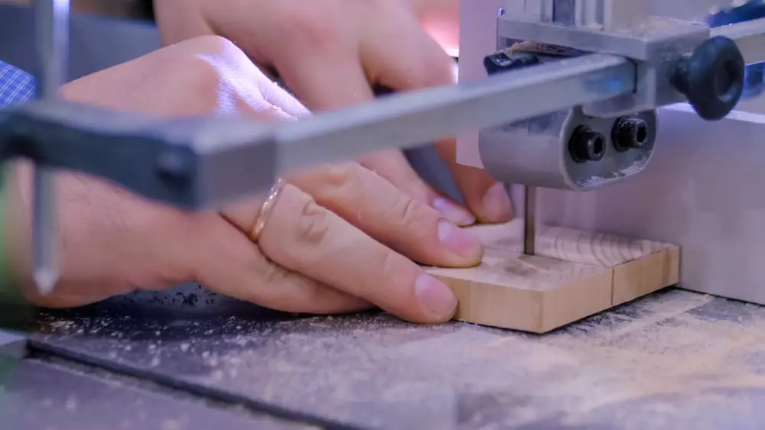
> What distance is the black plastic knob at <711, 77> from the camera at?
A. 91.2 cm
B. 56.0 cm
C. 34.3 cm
B. 56.0 cm
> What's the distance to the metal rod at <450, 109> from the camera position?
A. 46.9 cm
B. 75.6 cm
A. 46.9 cm
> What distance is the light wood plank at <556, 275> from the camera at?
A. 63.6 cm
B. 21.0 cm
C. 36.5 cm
A. 63.6 cm
